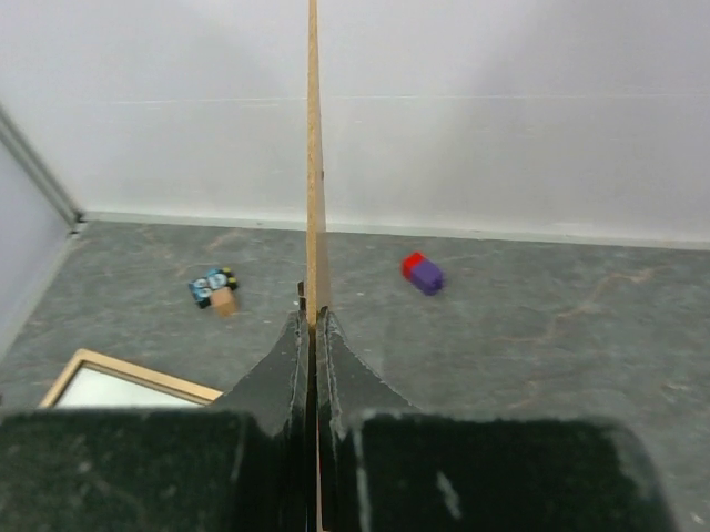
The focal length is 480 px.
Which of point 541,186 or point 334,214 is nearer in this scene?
point 541,186

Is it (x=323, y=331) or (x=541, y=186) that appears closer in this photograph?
(x=323, y=331)

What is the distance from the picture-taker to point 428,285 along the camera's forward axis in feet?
2.322

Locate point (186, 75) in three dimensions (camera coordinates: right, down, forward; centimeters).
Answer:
(-23.9, -27.0, 66.3)

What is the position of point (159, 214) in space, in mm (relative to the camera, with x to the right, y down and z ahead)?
(-377, -99, 896)

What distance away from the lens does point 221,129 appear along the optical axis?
0.729 m

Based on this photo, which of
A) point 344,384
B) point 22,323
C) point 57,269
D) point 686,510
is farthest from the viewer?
point 57,269

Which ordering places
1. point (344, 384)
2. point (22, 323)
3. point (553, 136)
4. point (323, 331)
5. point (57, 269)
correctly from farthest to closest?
point (57, 269), point (22, 323), point (553, 136), point (323, 331), point (344, 384)

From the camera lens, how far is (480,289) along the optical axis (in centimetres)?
72.2

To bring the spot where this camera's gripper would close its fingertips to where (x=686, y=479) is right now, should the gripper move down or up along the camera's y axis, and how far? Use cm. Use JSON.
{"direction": "down", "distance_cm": 21.6}

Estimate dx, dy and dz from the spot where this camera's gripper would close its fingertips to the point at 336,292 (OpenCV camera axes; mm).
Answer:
(-17, 23, 595)

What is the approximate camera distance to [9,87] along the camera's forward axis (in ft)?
2.354

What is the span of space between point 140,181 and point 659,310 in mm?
847

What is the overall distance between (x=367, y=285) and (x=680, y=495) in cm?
44.7

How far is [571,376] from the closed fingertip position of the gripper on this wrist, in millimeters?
574

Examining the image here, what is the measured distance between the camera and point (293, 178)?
2.576 ft

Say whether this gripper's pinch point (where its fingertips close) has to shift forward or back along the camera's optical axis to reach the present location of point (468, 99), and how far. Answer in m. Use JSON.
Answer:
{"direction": "forward", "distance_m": 0.481}

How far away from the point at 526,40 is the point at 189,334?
60.0cm

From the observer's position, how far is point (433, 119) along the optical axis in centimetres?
66.1

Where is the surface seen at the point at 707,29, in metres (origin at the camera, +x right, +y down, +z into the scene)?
(0.366, -0.247, 0.527)

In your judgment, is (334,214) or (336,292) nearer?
(336,292)

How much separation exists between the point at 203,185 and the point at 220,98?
0.192 m

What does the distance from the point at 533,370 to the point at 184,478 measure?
2.181ft

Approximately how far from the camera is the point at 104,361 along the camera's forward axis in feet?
2.248

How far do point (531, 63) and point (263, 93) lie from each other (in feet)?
1.145

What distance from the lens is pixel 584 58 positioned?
56.8cm

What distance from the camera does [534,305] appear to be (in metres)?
0.699
